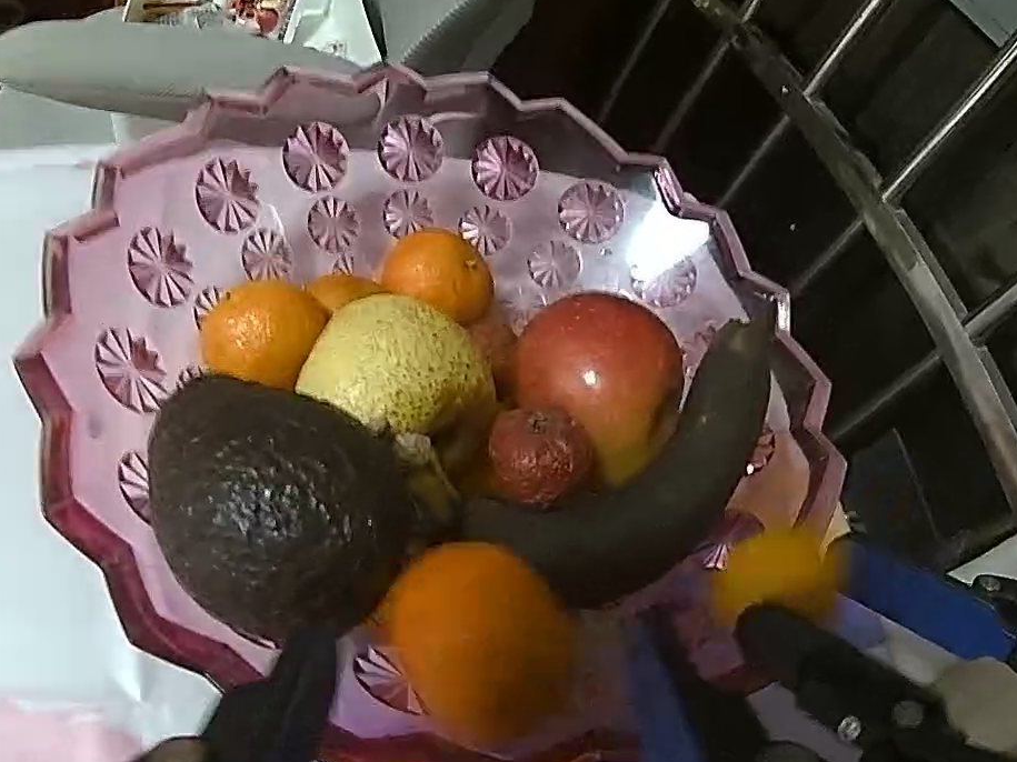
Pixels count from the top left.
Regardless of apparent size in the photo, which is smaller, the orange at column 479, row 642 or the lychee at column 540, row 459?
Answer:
The lychee.
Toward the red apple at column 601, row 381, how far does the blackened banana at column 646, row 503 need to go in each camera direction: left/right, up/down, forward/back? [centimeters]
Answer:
Left by 1.3 cm / up by 3.9 cm / forward by 0.5 cm.
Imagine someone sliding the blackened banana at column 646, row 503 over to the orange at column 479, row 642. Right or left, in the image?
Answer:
Left.
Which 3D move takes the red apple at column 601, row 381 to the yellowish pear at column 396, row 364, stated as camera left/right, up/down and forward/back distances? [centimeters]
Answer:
Left by 6.1 cm / up by 0.1 cm / back by 3.4 cm.
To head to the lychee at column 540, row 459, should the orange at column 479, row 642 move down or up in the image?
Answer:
Up.
